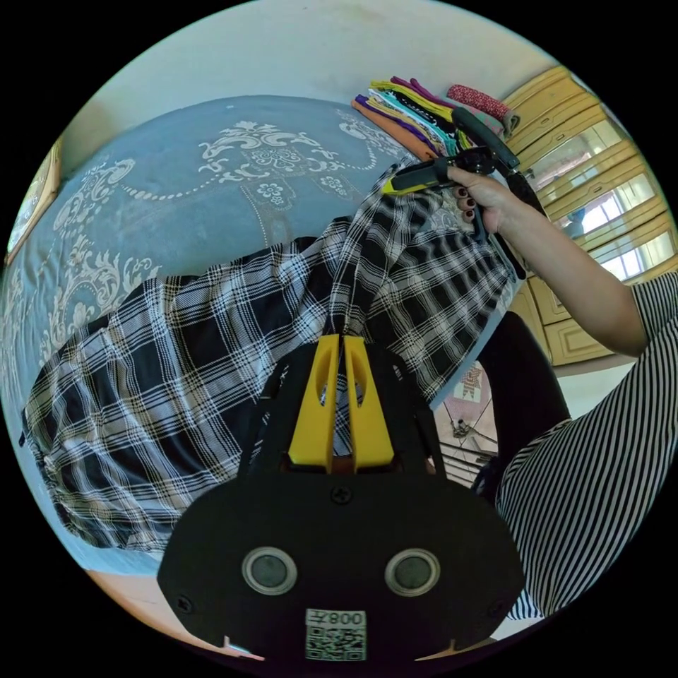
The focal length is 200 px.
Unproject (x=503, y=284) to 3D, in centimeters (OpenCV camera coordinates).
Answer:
(48.9, -18.2, 46.6)

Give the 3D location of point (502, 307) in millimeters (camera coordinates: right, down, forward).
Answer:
(446, -103, 441)

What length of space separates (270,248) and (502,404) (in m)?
0.62

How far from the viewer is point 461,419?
1.13 m

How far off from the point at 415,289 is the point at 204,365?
32.1 centimetres

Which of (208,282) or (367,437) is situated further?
(208,282)

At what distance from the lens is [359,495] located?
0.154 ft

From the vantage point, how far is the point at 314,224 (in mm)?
287

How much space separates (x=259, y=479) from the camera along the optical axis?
0.163 ft

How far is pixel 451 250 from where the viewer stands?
1.289 feet

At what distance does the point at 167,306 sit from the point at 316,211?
0.27 m

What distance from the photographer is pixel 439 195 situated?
449 mm

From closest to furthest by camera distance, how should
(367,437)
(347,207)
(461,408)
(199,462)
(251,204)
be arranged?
1. (367,437)
2. (199,462)
3. (251,204)
4. (347,207)
5. (461,408)

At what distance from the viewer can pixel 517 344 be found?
0.40m

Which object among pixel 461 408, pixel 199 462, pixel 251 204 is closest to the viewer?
pixel 199 462

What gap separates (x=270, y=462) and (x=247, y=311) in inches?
7.47

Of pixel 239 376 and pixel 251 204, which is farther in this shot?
pixel 251 204

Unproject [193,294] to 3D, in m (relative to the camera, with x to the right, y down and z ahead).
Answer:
(-0.166, -0.056, 0.182)

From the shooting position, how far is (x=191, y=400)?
17.1 cm

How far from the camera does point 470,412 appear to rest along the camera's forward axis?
1.18 metres

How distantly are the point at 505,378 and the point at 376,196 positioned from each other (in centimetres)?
54.1

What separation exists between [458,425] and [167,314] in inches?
58.13

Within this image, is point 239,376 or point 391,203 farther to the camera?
point 391,203
